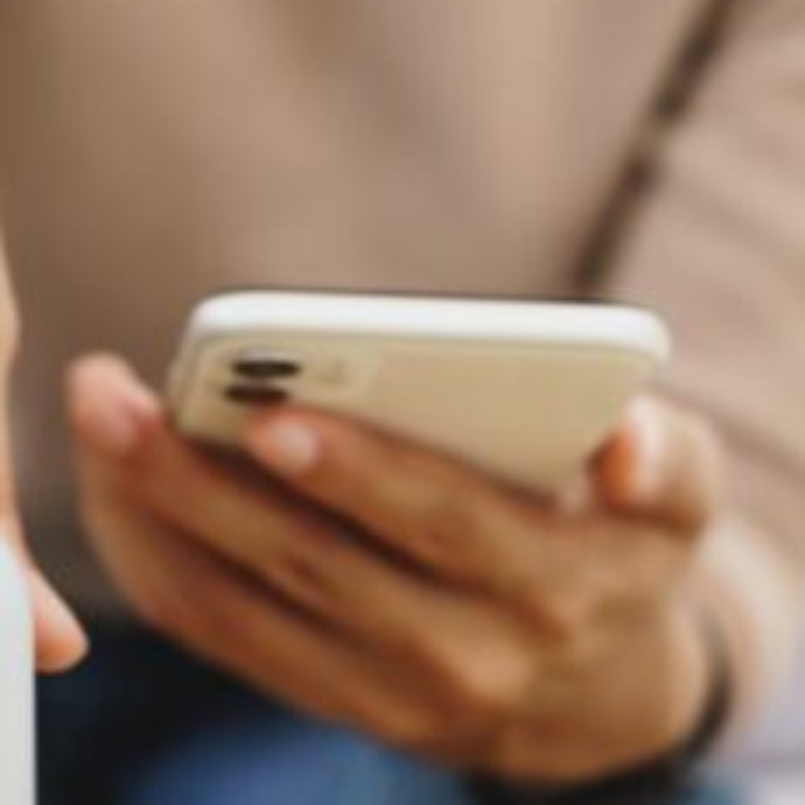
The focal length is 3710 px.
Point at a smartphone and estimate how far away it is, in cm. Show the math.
Position in the image: (421, 372)
Opposite edges: (176, 358), (645, 383)
Span in pixels = √((645 − 176)² + (383 − 358)²) = 470 px
Physical span ≈ 12.5 cm
Distance from the camera = focal length × physical span / span in pixels = 3710 × 12.5 / 470 = 98.7 cm
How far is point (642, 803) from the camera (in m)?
1.34
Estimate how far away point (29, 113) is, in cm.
139.3
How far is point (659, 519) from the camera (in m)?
1.15
